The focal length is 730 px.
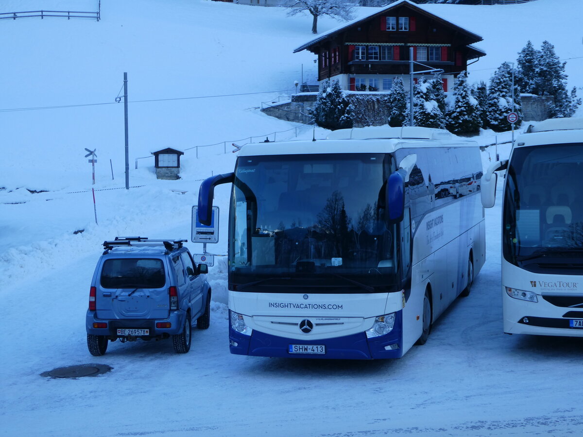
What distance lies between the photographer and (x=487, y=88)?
5928 centimetres

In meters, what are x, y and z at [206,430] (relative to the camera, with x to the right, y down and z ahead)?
(-0.89, 2.21, 7.60)

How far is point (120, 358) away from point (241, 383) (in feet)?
9.63

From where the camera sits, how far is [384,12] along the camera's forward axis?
5869cm

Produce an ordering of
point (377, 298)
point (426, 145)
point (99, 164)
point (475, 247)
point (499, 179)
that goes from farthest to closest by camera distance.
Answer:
point (99, 164), point (499, 179), point (475, 247), point (426, 145), point (377, 298)

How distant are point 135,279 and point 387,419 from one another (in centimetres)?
534

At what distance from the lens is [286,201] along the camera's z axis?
9.90 m

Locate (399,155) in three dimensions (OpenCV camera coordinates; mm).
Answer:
(1528, -894, 10375)

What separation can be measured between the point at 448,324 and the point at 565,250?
3.90 m

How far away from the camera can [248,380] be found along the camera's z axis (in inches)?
395

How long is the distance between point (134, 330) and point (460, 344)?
5178mm

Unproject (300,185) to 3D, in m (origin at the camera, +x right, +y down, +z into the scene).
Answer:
(0.12, -0.45, 9.97)

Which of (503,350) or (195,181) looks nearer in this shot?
(503,350)

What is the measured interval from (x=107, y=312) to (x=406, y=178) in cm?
517

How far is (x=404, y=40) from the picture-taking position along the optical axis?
196 ft

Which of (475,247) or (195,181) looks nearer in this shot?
(475,247)

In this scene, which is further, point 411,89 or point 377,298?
point 411,89

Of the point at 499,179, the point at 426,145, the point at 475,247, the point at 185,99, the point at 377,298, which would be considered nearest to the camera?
the point at 377,298

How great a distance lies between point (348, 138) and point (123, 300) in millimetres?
4737

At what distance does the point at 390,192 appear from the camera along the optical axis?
9047 millimetres

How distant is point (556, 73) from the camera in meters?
60.9

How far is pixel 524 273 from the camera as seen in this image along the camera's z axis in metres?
10.1

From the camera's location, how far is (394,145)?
1017 centimetres
